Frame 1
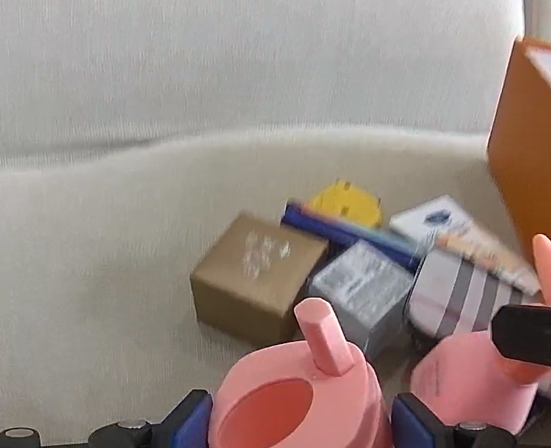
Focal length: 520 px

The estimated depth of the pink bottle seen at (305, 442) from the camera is 11.4 centimetres.
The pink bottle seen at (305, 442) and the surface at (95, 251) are 27.9 centimetres apart.
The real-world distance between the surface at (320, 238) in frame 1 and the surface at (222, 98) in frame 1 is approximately 22.8 centimetres.
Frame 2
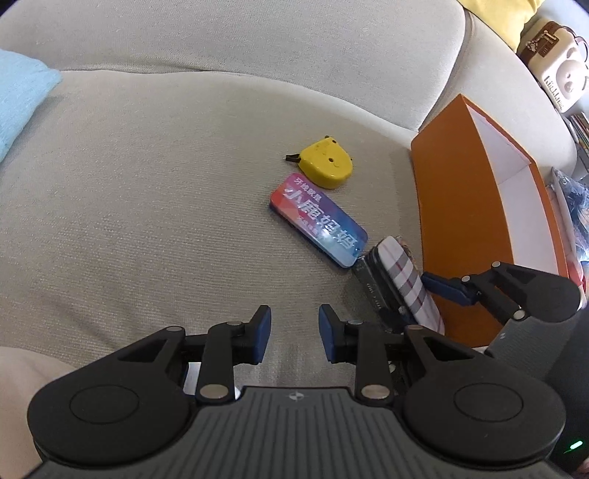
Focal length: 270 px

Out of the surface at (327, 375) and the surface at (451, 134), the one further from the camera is the surface at (451, 134).
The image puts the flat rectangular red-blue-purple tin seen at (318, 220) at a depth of 22.8 centimetres.
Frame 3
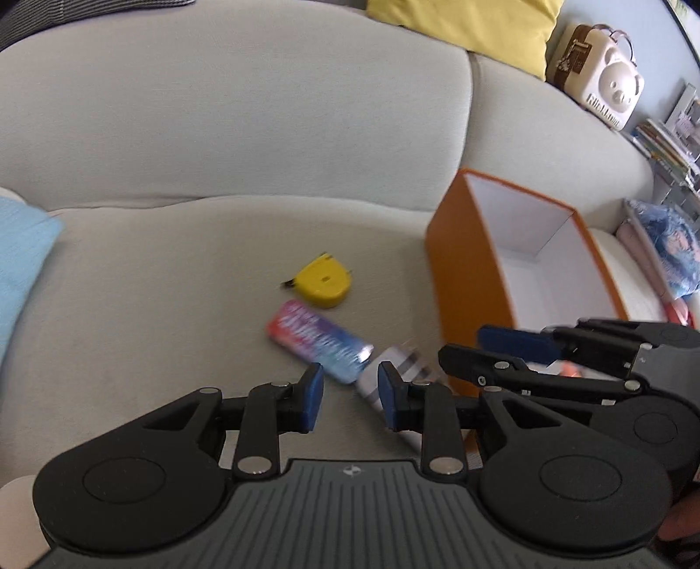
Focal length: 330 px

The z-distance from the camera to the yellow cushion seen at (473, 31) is 38.5 centimetres.
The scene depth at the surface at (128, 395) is 21.8 centimetres.
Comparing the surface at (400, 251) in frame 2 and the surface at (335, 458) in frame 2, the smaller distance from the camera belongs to the surface at (335, 458) in frame 2.
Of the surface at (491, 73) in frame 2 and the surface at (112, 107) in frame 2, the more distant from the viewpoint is the surface at (491, 73) in frame 2.
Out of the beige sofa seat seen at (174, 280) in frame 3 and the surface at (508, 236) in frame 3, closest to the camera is the beige sofa seat seen at (174, 280) in frame 3.
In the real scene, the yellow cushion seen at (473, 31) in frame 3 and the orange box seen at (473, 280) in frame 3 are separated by 43.7 centimetres, point to point.
